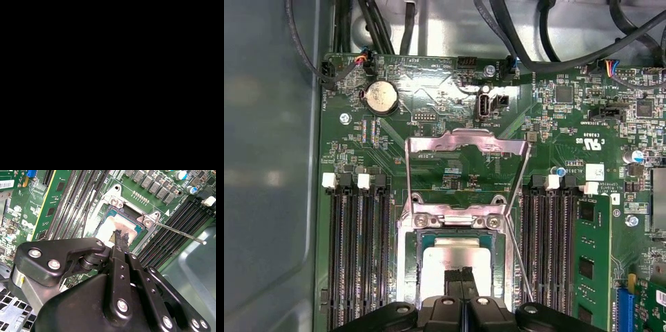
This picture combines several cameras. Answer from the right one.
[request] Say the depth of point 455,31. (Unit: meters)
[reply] 0.20 m
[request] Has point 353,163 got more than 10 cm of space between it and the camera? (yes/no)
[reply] yes
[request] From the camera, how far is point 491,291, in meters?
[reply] 0.18 m
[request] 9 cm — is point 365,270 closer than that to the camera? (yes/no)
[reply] no
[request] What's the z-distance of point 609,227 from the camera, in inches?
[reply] 6 in
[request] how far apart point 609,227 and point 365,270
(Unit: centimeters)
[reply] 15 cm
